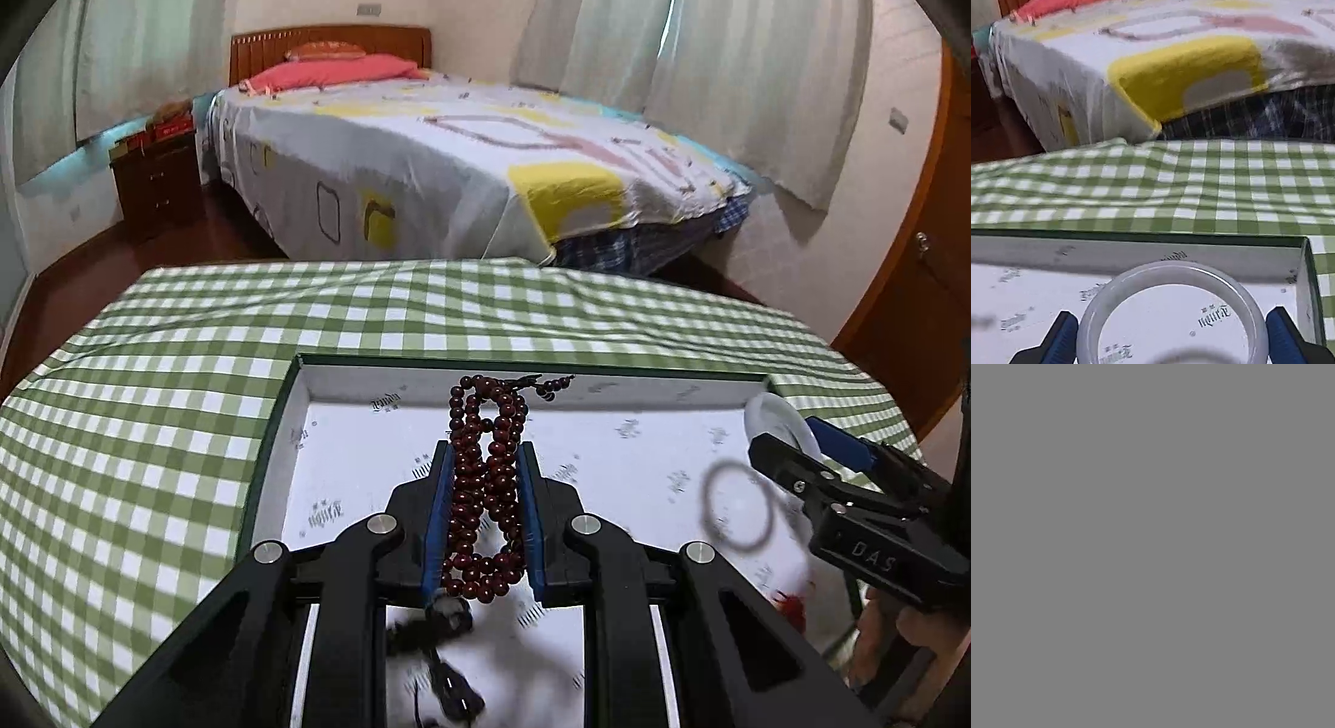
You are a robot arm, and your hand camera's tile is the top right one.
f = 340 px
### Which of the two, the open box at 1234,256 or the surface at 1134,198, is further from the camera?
the surface at 1134,198

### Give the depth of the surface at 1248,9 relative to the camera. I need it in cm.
70.3 centimeters

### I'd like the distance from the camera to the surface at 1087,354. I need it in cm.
10.2 centimeters

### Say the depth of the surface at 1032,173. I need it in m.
0.342 meters

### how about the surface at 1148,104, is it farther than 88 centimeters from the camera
no

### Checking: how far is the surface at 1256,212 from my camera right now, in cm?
23.4 centimeters

